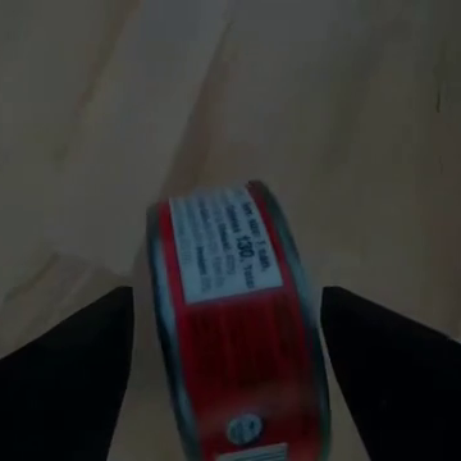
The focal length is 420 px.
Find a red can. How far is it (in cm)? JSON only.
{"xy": [233, 301], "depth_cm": 8.9}
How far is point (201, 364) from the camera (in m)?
0.086
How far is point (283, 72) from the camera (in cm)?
19.8
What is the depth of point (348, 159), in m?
0.189
